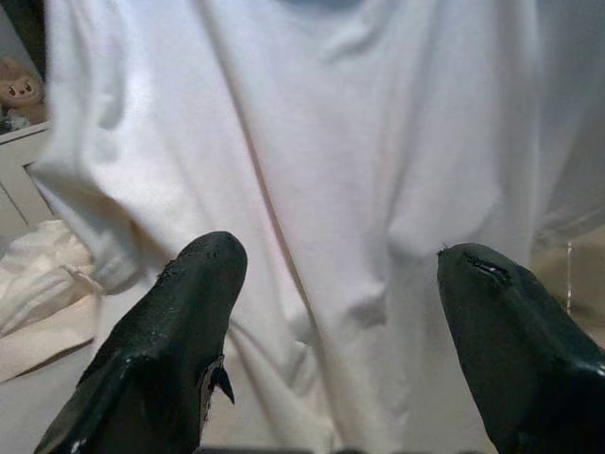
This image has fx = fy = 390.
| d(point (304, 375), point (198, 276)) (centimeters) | 20.7 |
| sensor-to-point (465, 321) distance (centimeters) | 8.7 |
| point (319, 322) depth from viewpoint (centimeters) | 25.6 |
